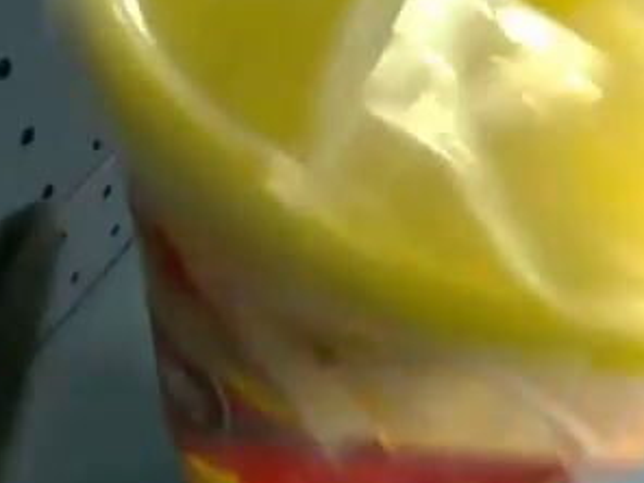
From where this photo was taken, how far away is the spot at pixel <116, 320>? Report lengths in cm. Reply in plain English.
Relative to the camera, the spot at pixel <116, 320> sits at a depth of 26.5 centimetres.
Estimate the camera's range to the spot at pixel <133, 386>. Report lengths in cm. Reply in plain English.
The spot at pixel <133, 386> is at a depth of 25.0 centimetres.
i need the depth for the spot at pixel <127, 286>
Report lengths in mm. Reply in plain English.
Along the camera's viewing axis, the spot at pixel <127, 286> is 275 millimetres out.
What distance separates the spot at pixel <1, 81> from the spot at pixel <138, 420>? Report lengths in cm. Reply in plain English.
The estimated distance from the spot at pixel <138, 420> to the spot at pixel <1, 81> is 12.0 centimetres.
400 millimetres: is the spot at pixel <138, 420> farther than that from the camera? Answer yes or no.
no
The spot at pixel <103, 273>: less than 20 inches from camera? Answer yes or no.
yes
